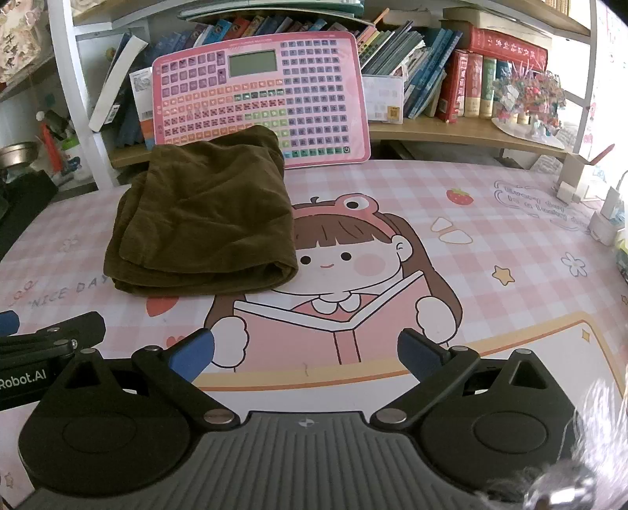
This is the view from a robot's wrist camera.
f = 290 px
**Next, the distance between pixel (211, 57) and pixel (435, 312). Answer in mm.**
433

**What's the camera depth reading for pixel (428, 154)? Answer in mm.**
493

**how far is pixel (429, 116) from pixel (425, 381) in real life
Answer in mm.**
532

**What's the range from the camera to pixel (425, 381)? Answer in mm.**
69

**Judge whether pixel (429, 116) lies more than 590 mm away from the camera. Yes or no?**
no

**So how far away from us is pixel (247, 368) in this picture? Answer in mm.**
190

